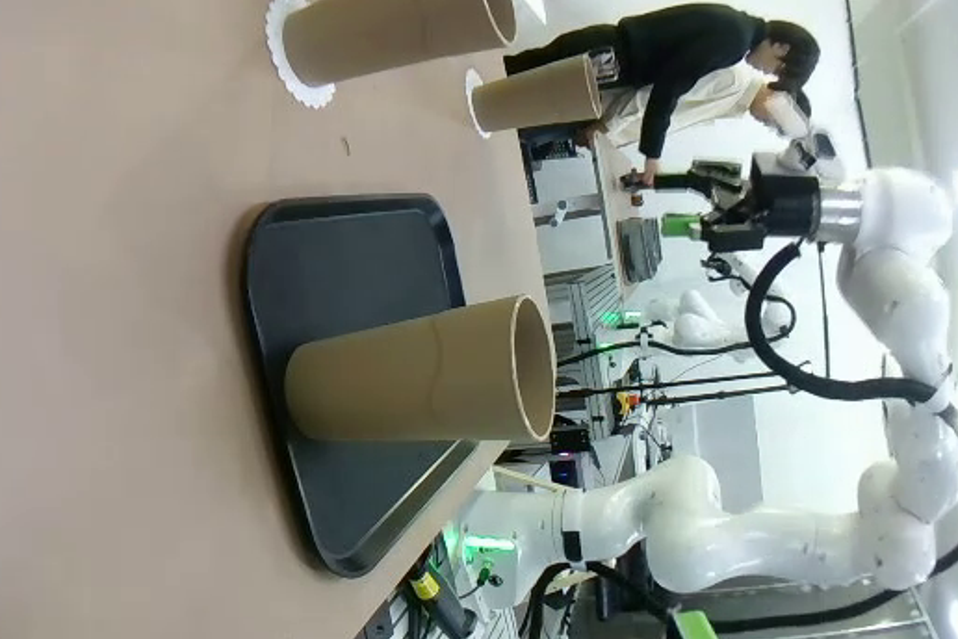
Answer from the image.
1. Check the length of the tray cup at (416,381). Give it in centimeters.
Approximately 17.1 centimeters
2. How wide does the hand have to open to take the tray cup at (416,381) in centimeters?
Approximately 7.3 centimeters
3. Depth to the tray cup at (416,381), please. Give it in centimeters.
Approximately 37.7 centimeters
